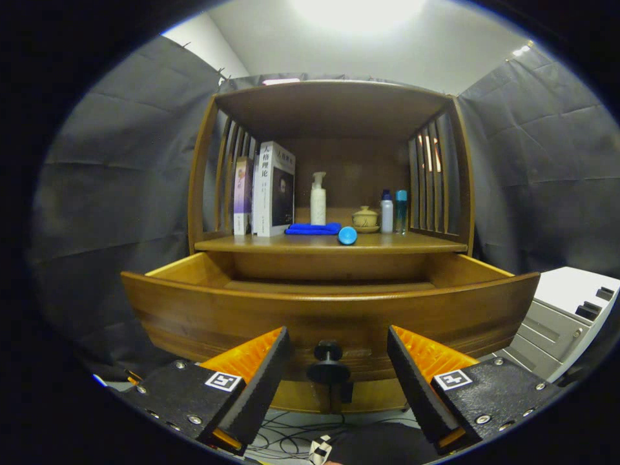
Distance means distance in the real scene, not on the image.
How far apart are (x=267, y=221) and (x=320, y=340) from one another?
18.04 inches

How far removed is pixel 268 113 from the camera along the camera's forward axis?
0.558 metres

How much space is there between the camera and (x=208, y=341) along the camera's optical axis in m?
0.185

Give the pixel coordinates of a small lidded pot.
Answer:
[365,218]

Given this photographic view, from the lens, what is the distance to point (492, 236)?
2.911 ft

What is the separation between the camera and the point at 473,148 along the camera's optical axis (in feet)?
2.964

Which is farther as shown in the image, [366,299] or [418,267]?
[418,267]

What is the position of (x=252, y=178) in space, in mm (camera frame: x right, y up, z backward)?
(-191, 200, -652)

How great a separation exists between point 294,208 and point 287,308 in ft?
2.195

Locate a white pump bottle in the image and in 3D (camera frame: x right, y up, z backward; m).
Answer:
(319, 199), at (0.029, 0.126, -0.692)

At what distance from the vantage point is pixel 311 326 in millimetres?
171

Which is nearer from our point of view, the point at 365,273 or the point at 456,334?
the point at 456,334

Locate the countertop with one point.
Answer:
[409,243]

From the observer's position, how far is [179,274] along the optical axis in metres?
0.320

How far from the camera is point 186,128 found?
108.9 centimetres

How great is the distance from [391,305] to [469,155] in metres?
0.413

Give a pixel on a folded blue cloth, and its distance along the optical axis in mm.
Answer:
(312, 229), 630 mm

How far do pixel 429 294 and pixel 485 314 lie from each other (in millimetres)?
95

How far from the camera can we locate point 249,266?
575mm

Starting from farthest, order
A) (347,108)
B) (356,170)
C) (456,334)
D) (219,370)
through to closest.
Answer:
(356,170) > (347,108) > (456,334) > (219,370)

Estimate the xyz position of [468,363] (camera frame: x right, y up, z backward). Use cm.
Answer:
(8.1, -8.0, -6.6)
